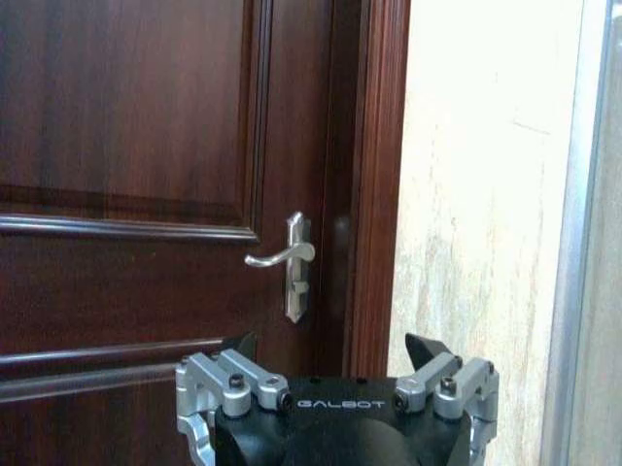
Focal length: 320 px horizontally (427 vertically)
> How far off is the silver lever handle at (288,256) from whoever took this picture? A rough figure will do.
approx. 51 cm
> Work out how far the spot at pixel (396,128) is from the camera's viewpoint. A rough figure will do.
approx. 50 cm
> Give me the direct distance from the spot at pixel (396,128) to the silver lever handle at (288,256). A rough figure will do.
approx. 23 cm
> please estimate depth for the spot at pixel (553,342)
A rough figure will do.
approx. 73 cm
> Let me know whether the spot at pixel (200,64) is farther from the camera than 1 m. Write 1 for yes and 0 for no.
0
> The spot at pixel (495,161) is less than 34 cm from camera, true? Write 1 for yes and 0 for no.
0
